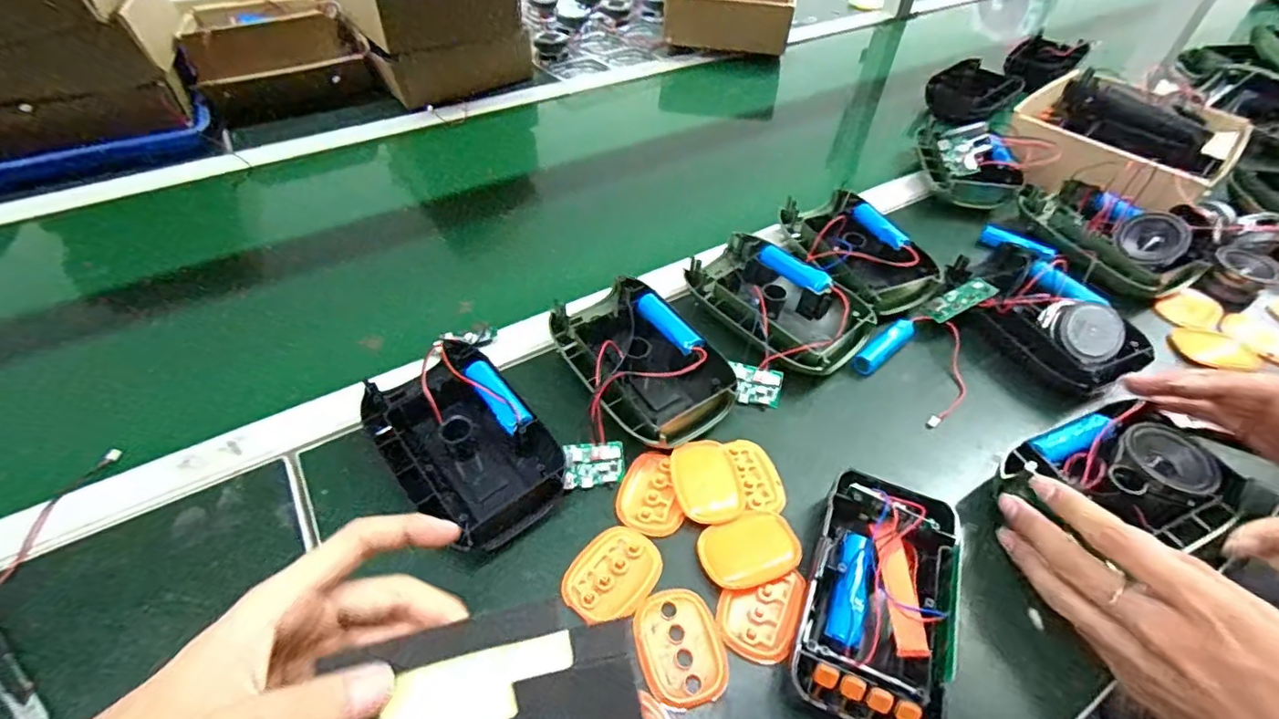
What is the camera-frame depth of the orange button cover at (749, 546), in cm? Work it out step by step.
Edge pixels: (702, 569), (797, 536)
Real span across the line of sight ≈ 6.5 cm
Span in the image = √((797 − 702)² + (569 − 536)²) = 101 px
Focal length ≈ 570 px
Depth = focal length × real span ÷ span in the image = 570 × 6.5 ÷ 101 = 36.7 cm
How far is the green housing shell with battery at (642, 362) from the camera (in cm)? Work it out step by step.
Edge pixels: (556, 302), (698, 437)
Real span across the line of sight ≈ 15.4 cm
Span in the image = √((698 − 556)² + (437 − 302)²) = 196 px
Depth = focal length × real span ÷ span in the image = 570 × 15.4 ÷ 196 = 44.8 cm
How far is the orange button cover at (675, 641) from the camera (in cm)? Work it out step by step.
Edge pixels: (680, 588), (680, 708)
Real span across the line of sight ≈ 6.9 cm
Span in the image = 708 − 588 = 120 px
Depth = focal length × real span ÷ span in the image = 570 × 6.9 ÷ 120 = 32.8 cm
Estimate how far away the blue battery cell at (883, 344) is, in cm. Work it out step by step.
Edge pixels: (855, 372), (912, 320)
Real span across the line of sight ≈ 6.5 cm
Span in the image = √((912 − 855)² + (372 − 320)²) = 77 px
Depth = focal length × real span ÷ span in the image = 570 × 6.5 ÷ 77 = 48.1 cm
